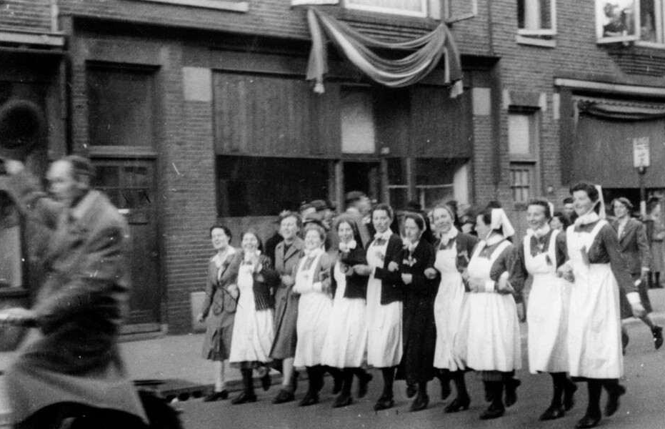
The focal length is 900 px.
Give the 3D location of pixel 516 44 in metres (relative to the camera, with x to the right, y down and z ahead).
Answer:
(3.66, -3.38, 17.88)

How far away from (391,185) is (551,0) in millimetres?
5508

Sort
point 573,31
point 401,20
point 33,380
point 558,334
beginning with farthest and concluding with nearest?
point 573,31 > point 401,20 > point 558,334 > point 33,380

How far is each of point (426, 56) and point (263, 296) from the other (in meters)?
7.74

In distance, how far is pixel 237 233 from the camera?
14.1 m

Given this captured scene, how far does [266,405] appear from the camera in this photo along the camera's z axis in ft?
29.4

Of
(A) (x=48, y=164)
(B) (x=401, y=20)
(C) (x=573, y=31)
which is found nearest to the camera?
(A) (x=48, y=164)

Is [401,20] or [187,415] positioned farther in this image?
[401,20]

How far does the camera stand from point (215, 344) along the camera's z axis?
9.29 metres

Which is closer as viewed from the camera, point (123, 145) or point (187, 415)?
point (187, 415)

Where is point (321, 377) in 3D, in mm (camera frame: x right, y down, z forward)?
(-114, 1632, 9087)

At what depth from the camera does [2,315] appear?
15.3 ft

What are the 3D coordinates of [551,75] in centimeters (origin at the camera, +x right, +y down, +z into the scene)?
(449, -285, 1844)

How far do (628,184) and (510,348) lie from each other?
42.6ft

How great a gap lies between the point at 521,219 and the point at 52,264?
13885mm

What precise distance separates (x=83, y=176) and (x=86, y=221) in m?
0.33

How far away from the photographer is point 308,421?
795 cm

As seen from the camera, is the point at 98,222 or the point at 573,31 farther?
the point at 573,31

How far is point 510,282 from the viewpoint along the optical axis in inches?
314

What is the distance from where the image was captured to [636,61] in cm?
1939

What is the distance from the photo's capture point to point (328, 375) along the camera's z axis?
1077 centimetres

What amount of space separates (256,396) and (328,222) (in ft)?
8.62

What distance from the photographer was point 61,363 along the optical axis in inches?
189
